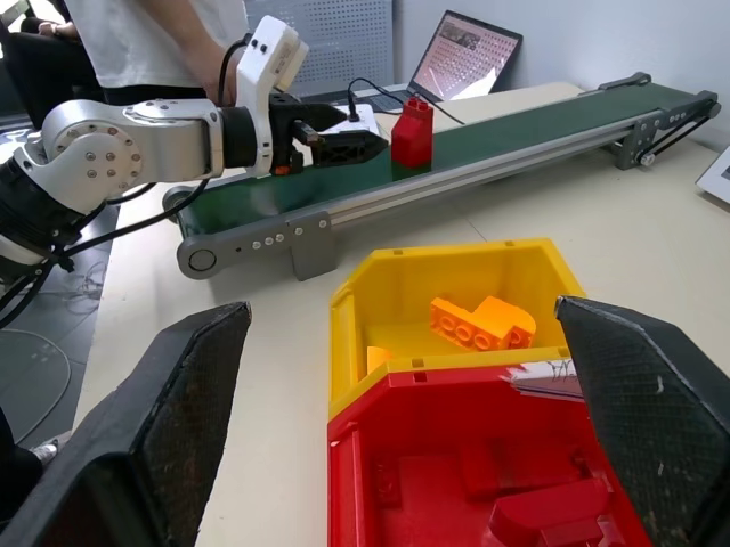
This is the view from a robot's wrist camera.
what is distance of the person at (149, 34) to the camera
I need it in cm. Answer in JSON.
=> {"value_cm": 85.2}
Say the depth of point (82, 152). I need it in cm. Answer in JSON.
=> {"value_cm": 30.6}
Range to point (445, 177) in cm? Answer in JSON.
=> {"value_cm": 45.7}
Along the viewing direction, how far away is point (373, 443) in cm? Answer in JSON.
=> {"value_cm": 27.3}
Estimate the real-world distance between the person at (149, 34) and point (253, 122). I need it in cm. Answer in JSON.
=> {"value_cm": 66.7}
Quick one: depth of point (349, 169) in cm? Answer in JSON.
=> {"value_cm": 46.8}
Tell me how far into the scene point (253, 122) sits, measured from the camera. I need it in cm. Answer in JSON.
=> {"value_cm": 36.8}
